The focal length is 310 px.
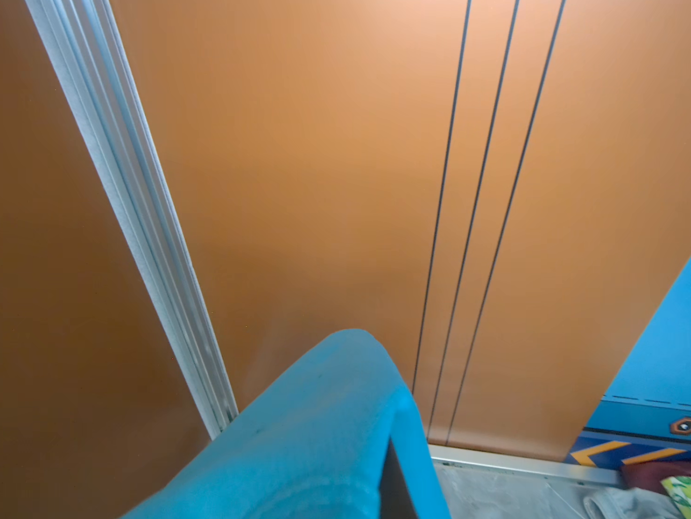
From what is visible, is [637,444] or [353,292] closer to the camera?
[353,292]

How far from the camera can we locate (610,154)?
28.1 cm

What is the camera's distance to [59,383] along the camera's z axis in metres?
0.328

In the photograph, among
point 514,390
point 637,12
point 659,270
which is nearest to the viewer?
point 637,12

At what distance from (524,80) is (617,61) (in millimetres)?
73

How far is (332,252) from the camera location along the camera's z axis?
0.394 metres

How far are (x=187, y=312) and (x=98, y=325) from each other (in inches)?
4.56

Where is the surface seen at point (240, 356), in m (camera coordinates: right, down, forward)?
(-0.170, 0.149, 0.534)

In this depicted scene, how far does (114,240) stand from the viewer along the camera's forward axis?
14.39 inches

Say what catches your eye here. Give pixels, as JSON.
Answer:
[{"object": "cloth", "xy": [316, 436]}]

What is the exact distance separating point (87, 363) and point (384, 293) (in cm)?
33.4

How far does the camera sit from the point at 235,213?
1.272 feet

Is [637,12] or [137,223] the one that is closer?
[637,12]

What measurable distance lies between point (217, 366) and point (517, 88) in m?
0.554

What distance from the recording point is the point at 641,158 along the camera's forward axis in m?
0.278

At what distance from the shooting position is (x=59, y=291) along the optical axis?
1.042 ft

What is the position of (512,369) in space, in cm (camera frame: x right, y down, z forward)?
(24.5, 15.0, 44.9)

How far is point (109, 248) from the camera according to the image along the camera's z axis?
14.27 inches
